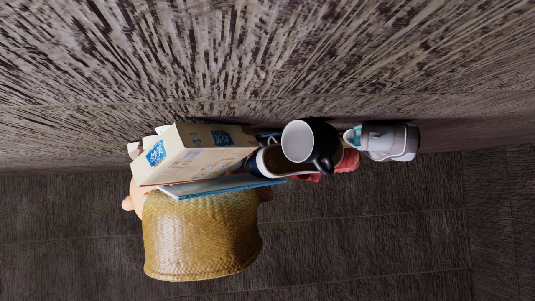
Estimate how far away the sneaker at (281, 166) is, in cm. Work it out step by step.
Opposite edges: (246, 161), (342, 157)
Real size parallel to the image plane ≈ 24.3 cm
Size in pixels = √((342 − 246)² + (161 − 157)²) = 96 px
Focal length ≈ 380 px
Depth = focal length × real size / size in pixels = 380 × 24.3 / 96 = 96.2 cm
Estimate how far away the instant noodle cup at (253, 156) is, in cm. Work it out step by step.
Opposite edges: (272, 135), (254, 175)
Real size parallel to the image plane ≈ 12.2 cm
Size in pixels = √((272 − 254)² + (175 − 135)²) = 44 px
Depth = focal length × real size / size in pixels = 380 × 12.2 / 44 = 105.4 cm
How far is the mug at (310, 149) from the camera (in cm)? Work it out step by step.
Opposite edges: (281, 144), (340, 144)
Real size parallel to the image plane ≈ 11.9 cm
Size in pixels = 340 − 281 = 59 px
Depth = focal length × real size / size in pixels = 380 × 11.9 / 59 = 76.6 cm
